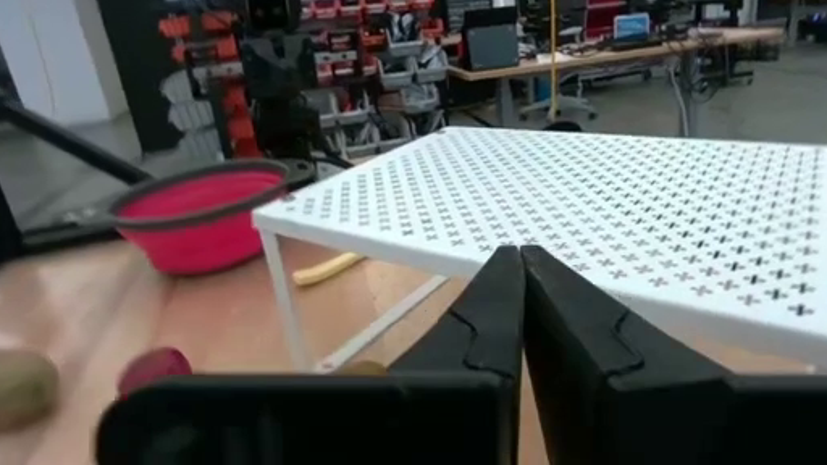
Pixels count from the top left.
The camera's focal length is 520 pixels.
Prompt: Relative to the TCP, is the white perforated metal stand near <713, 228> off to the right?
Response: Yes.

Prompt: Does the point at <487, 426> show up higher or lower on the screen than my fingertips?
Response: Lower.

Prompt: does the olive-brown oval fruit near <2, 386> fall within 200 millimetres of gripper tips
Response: No.

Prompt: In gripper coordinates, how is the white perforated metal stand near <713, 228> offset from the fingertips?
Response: 106 millimetres right; 54 millimetres down; 125 millimetres forward.

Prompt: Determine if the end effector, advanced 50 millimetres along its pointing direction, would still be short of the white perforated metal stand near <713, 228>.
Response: Yes.

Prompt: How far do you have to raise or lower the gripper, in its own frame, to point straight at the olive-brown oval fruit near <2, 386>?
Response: 202 millimetres down.

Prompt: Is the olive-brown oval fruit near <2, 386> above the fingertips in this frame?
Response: No.

